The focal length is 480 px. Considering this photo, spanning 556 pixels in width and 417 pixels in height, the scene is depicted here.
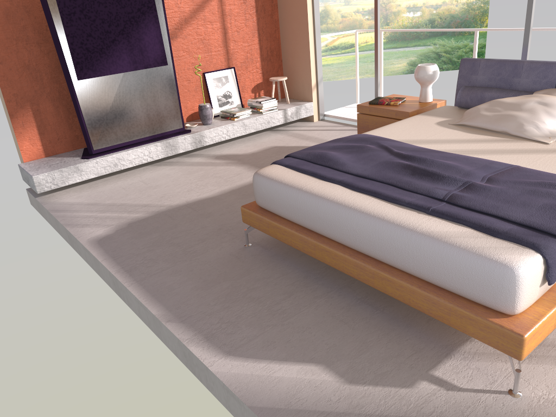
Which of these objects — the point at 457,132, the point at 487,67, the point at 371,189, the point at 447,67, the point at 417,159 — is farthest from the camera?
the point at 447,67

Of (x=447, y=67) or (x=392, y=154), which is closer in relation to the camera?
(x=392, y=154)

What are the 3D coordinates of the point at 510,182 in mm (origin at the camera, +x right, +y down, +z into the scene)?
(1228, -139, 2548)

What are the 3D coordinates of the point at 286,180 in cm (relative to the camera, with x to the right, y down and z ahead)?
(6, -17, 297)

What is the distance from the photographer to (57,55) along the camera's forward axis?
486 centimetres

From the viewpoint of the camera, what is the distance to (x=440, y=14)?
70.9 feet

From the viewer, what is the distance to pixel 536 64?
378 cm

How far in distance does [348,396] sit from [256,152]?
373 centimetres

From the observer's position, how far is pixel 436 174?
266 cm

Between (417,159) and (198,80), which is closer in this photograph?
(417,159)

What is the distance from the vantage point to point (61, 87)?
4.97m

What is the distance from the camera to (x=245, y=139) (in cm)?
603

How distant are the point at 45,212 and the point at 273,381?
10.7 feet

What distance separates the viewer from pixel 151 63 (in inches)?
199

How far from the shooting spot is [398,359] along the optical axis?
7.42 ft

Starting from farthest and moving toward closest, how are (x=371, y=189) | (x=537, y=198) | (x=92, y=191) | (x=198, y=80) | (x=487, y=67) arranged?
(x=198, y=80) > (x=92, y=191) > (x=487, y=67) > (x=371, y=189) > (x=537, y=198)

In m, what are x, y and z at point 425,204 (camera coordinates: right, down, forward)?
(0.74, -0.02, 2.41)

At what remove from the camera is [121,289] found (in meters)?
3.18

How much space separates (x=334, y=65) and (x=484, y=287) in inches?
859

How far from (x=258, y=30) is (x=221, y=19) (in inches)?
22.5

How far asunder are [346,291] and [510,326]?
1.01 meters

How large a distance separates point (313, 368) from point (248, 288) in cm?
80

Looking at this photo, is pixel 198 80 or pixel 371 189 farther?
pixel 198 80
